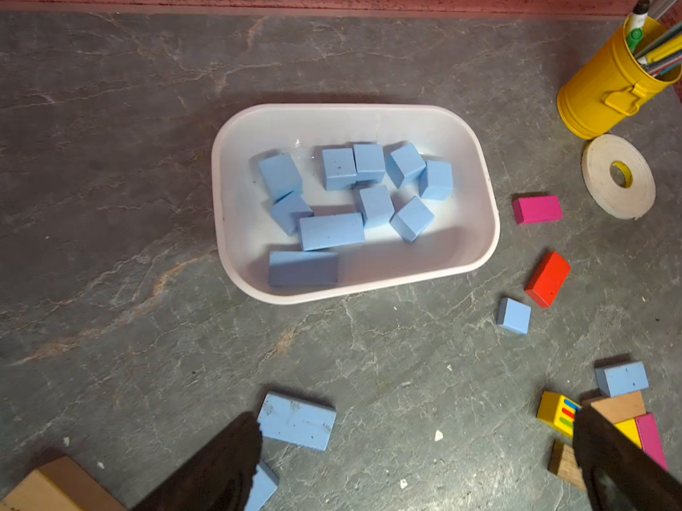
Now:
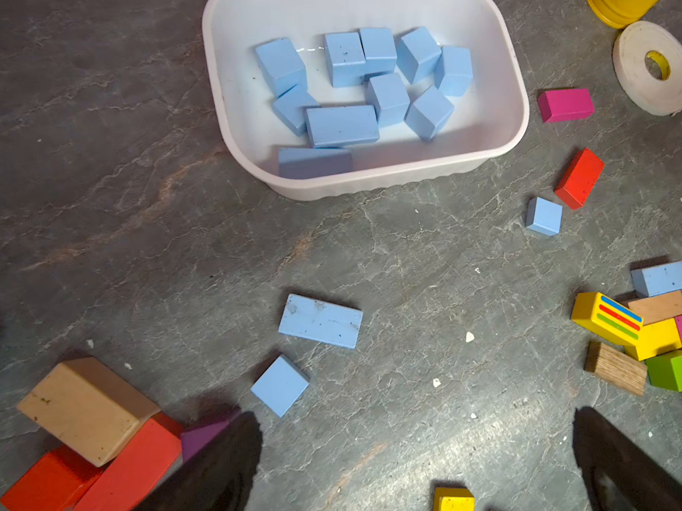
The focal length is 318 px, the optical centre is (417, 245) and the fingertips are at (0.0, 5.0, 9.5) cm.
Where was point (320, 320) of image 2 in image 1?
[294, 421]
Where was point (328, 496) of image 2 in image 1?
out of view
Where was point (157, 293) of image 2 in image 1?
[139, 389]
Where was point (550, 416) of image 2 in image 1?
out of view
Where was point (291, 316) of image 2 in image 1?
[267, 417]
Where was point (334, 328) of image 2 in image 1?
[307, 429]
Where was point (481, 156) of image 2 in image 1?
[456, 272]
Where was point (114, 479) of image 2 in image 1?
out of view
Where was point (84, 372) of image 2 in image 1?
[57, 478]
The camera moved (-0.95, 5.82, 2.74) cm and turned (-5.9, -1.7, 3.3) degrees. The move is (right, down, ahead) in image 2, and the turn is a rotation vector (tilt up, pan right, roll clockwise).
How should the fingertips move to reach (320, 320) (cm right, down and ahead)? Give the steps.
In image 1: (294, 421)
Lens distortion: small, but non-square pixels can throw off triangulation
Depth by eye ≈ 25.2 cm
Right of the camera ≈ -7.6 cm
Down from the camera ≈ 5.6 cm
Offset = (right, down, depth) − fingertips = (-7.6, 5.6, 25.2) − (0.0, 5.0, 9.5) = (-7.6, 0.6, 15.7) cm
Between the fingers? no
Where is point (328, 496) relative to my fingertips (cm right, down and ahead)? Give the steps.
In image 1: out of view, so can't triangulate
Depth by eye ≈ 24.4 cm
Right of the camera ≈ -6.8 cm
Down from the camera ≈ 18.1 cm
Offset = (right, down, depth) − fingertips = (-6.8, 18.1, 24.4) − (0.0, 5.0, 9.5) = (-6.8, 13.1, 14.9) cm
Between the fingers? no
